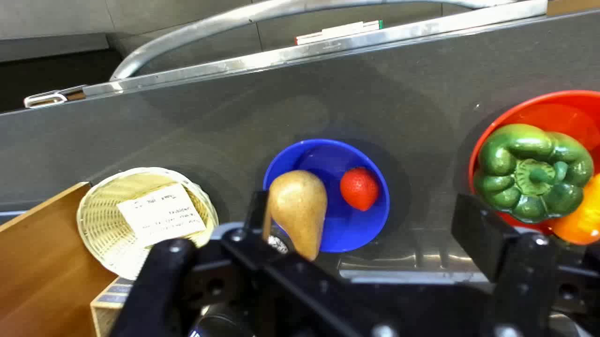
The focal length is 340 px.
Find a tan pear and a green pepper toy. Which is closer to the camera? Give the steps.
Tan pear: pixel (296, 191), depth ≈ 35.9 cm
Green pepper toy: pixel (534, 172), depth ≈ 27.0 cm
Depths: 27.0 < 35.9
Closer to the camera: green pepper toy
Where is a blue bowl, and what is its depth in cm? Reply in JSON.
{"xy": [326, 157], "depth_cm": 39.7}
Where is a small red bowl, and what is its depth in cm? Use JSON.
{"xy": [563, 111], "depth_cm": 31.6}
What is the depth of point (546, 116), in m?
0.322
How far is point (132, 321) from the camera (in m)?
0.080
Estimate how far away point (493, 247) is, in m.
0.131
